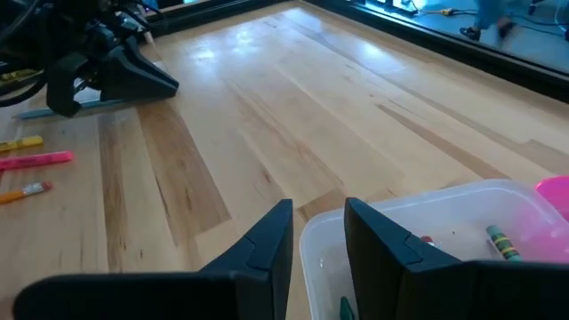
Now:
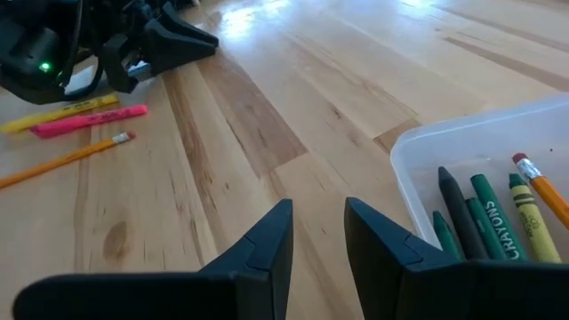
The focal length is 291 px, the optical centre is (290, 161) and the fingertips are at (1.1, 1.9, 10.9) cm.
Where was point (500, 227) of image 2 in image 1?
out of view
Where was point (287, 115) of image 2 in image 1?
[218, 175]
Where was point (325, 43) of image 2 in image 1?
[269, 98]
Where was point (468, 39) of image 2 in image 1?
[398, 108]
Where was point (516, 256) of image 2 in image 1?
out of view
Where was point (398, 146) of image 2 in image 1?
[309, 227]
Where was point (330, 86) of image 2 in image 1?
[265, 146]
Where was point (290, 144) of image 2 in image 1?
[215, 208]
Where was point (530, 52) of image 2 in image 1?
[448, 127]
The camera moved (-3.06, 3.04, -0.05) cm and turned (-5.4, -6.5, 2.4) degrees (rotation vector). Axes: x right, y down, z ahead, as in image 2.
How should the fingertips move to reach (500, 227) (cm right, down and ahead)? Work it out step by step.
In image 1: out of view, so can't triangulate
Estimated depth ≈ 14.5 cm
Right of the camera = (x - centre x) · depth / focal length = (500 - 290) · 14.5 / 291 = 10.5 cm
Down from the camera = (y - centre y) · depth / focal length = (227 - 161) · 14.5 / 291 = 3.3 cm
From the fingertips = (right, down, depth) - fingertips = (10.5, 3.3, 14.5) - (1.1, 1.9, 10.9) = (9.4, 1.4, 3.6) cm
Between the fingers? no
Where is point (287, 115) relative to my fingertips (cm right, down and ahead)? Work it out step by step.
In image 1: (218, 175)
Lens distortion: small
With the camera's turn undone = (218, 175) rotated by (5.4, 6.5, -2.4) degrees = (252, 150)
Parallax in x = 252 - 287 = -35 px
Pixels from centre = 252 - 290 = -38 px
Depth = (focal length · move right - pixels from centre · move ahead) / parallax = (291 · (-3.06) - (-38) · (-0.05)) / (-35) = (-890.46 - 1.9) / (-35) = -892.36 / (-35) = 25.5 cm
Right of the camera = (x - centre x) · depth / focal length = (287 - 290) · 25.5 / 291 = -0.3 cm
Down from the camera = (y - centre y) · depth / focal length = (115 - 161) · 25.5 / 291 = -4.0 cm
From the fingertips = (right, down, depth) - fingertips = (-0.3, -4.0, 25.5) - (1.1, 1.9, 10.9) = (-1.4, -5.9, 14.6) cm
Between the fingers? no
